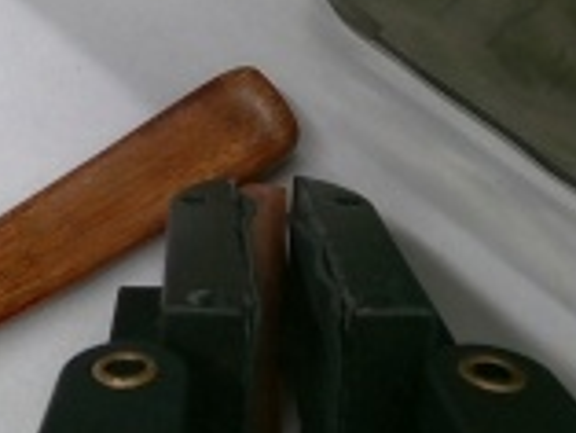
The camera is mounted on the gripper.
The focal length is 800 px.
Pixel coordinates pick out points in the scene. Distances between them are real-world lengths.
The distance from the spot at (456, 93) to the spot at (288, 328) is 5.0 centimetres.
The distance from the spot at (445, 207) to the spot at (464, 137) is 1.2 centimetres.
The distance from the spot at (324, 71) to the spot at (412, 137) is 1.7 centimetres.
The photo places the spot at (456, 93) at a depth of 12.1 centimetres.
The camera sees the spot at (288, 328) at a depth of 9.0 centimetres.
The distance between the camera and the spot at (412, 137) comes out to 12.3 centimetres.
